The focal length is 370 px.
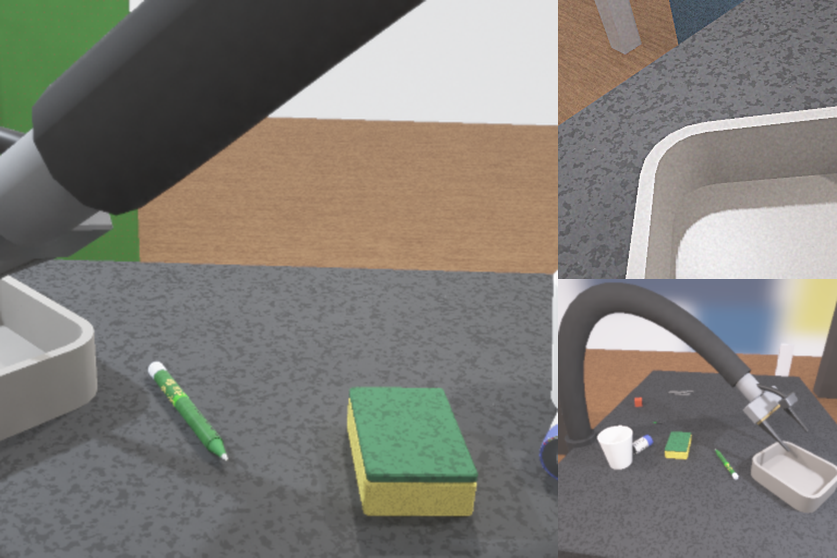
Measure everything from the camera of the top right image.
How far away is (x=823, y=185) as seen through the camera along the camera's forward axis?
0.208 meters

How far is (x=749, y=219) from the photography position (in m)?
0.199

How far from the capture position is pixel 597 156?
25.7 centimetres

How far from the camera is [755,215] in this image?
7.88 inches

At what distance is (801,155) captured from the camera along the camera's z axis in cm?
20.2

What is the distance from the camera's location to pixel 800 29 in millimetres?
328

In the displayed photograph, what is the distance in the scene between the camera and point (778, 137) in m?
0.193

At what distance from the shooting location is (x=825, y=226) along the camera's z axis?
190 mm

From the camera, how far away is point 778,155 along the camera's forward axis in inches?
7.96
